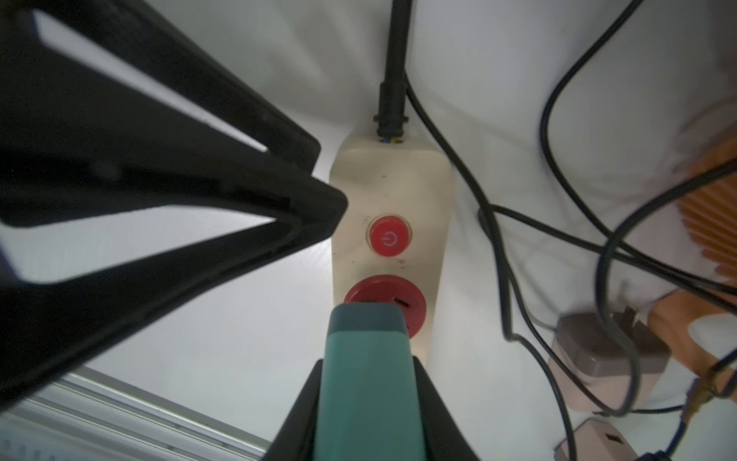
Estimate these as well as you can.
Any idea how far the surface at (384, 218) is from the surface at (575, 270)? (in mm) Digits only.
Answer: 118
What's the length of the vector from the surface at (536, 100) to the surface at (586, 156)? (in mm) Digits only.
Answer: 35
40 millimeters: is the surface at (384, 218) farther than that from the camera?
Answer: Yes
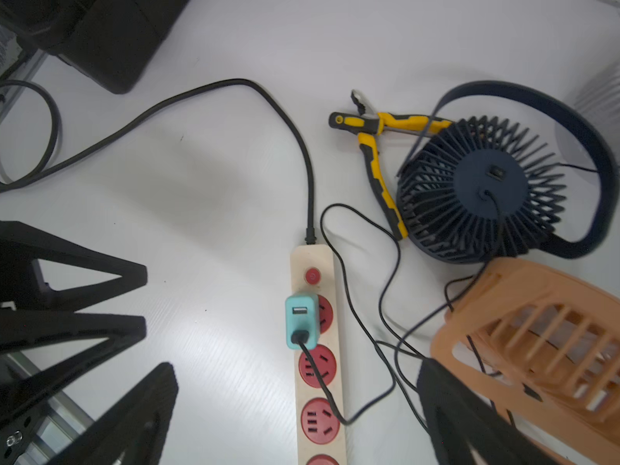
Any idea how far the surface at (494, 305) is from the surface at (162, 19)? (in mm) Digits only.
Answer: 489
What's the length of the vector from the surface at (188, 297) to the surface at (156, 291)? (in mm) Digits only.
Answer: 42
800 millimeters: is the surface at (162, 19) farther than that from the camera?
Answer: No
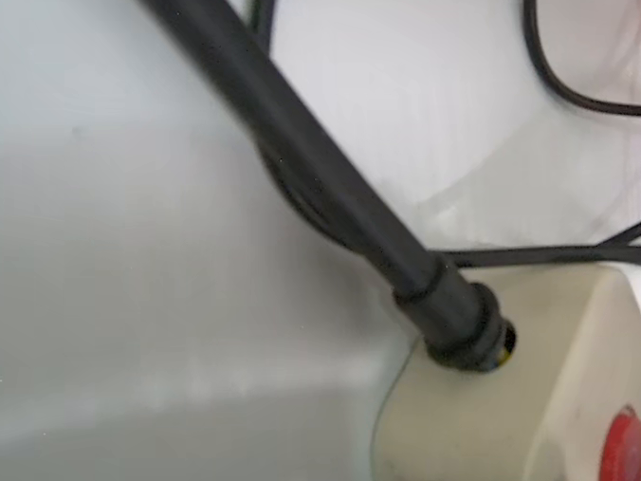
Any idea how far the surface at (38, 299) is from the surface at (416, 279)? (in mm) Digits only.
Answer: 40
What's the length of the vector from the surface at (545, 3) to the surface at (414, 20)? (in mm) Digits only.
Answer: 45
40 millimeters: is the surface at (414, 20) farther than that from the camera?
Answer: Yes
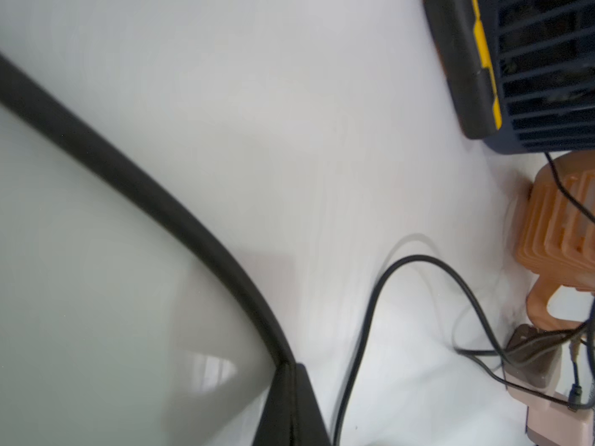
Any idea how far the surface at (52, 392) is from the surface at (300, 282)? (in mm) Digits only.
Answer: 69
What's the length of the vector from the surface at (397, 293) to the surface at (413, 248)? (in mm) Digits only.
Answer: 22
260 millimeters: is the surface at (413, 248) farther than that from the camera?
Answer: No
